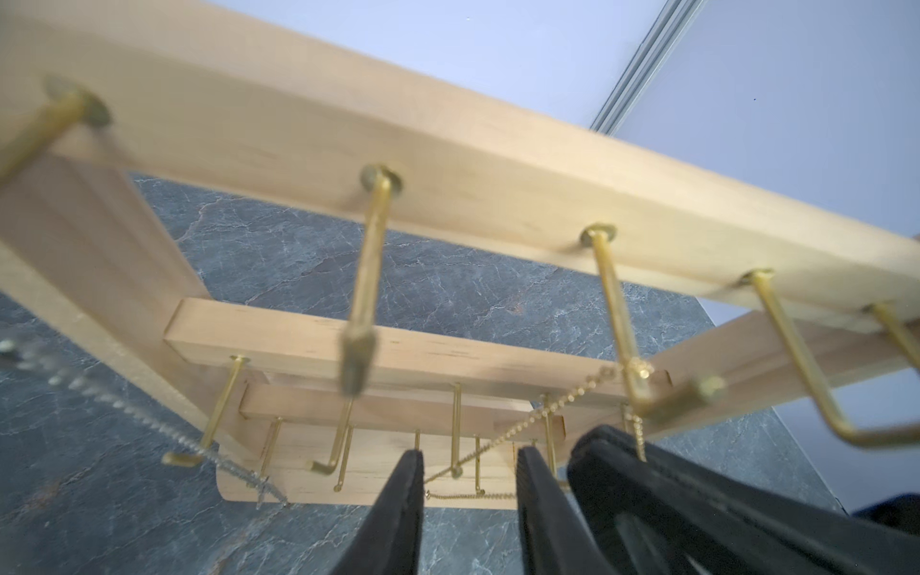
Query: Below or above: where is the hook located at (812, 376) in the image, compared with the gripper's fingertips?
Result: Above
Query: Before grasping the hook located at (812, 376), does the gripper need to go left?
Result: No
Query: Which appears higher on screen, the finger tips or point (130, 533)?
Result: The finger tips
